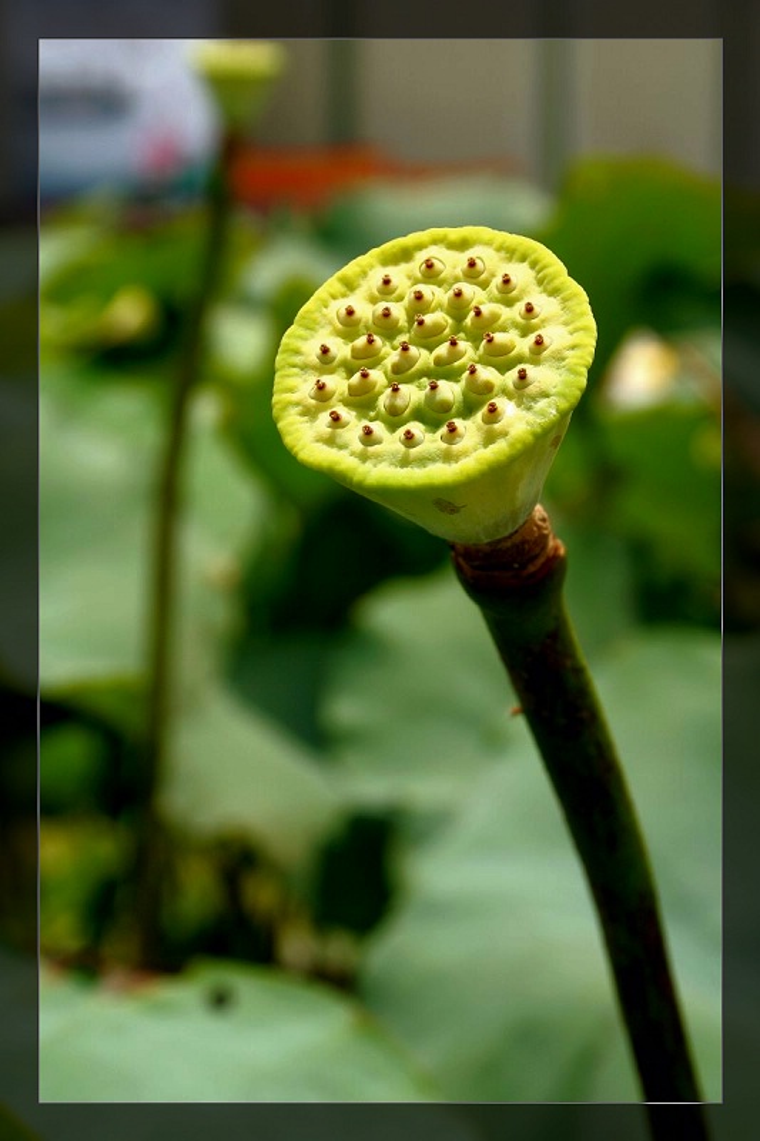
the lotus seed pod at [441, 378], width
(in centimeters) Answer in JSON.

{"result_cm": 7.4}

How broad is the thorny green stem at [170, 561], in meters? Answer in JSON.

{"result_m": 0.011}

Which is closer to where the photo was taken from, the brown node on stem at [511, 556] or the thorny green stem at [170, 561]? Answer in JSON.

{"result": "brown node on stem"}

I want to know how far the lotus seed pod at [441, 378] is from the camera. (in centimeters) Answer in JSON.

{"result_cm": 46.7}

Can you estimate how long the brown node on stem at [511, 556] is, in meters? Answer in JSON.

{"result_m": 0.026}

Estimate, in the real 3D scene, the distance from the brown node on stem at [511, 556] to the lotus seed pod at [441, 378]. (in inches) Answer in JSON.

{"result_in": 1.9}

